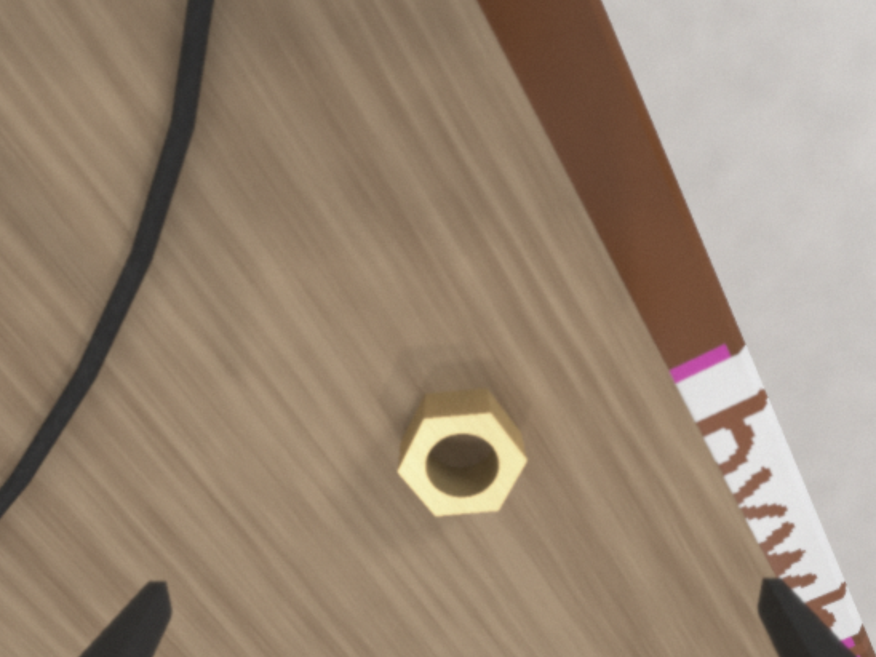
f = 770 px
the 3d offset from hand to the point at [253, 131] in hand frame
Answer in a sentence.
It needs 33 millimetres to the left, 59 millimetres up and 36 millimetres forward.

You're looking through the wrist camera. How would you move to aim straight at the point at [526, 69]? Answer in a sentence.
Move the gripper 9 millimetres to the right and 68 millimetres up.

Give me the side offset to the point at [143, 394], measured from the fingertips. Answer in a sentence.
It comes to 57 millimetres to the left.

